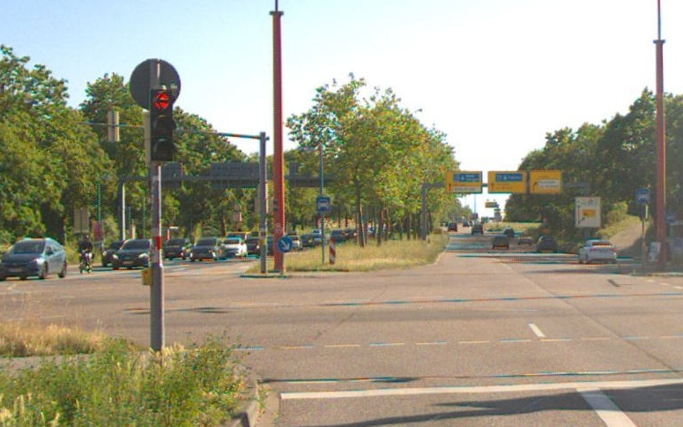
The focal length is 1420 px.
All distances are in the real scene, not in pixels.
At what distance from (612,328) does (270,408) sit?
12658 millimetres

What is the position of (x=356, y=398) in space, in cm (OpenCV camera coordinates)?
(15, 169, 1372)

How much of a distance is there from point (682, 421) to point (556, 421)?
1067 millimetres

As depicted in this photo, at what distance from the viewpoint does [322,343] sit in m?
21.3

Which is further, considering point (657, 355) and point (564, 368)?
point (657, 355)

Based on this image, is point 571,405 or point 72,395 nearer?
point 72,395

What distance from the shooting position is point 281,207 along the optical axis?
58703 mm

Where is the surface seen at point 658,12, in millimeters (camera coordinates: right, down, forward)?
(14597, -8832, 64607)

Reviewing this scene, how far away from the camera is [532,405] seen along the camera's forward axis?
12.9 meters

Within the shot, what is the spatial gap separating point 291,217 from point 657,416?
42.4m

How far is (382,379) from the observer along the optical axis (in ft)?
50.8

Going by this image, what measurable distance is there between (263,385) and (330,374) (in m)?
1.55

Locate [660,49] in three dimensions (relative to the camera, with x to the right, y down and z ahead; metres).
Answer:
(14.68, -7.19, 64.59)

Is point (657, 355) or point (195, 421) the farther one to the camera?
point (657, 355)

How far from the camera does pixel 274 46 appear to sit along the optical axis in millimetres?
58801

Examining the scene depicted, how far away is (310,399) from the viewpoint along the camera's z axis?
45.0ft

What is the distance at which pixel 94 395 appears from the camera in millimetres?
9596

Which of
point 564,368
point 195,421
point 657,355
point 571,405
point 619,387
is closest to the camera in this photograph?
point 195,421

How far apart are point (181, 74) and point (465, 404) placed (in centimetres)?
625

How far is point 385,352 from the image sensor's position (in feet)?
64.4

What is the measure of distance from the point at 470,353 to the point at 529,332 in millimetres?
4218

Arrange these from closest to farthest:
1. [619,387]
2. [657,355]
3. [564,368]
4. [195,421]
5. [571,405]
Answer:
1. [195,421]
2. [571,405]
3. [619,387]
4. [564,368]
5. [657,355]

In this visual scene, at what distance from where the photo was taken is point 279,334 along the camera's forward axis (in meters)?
23.0
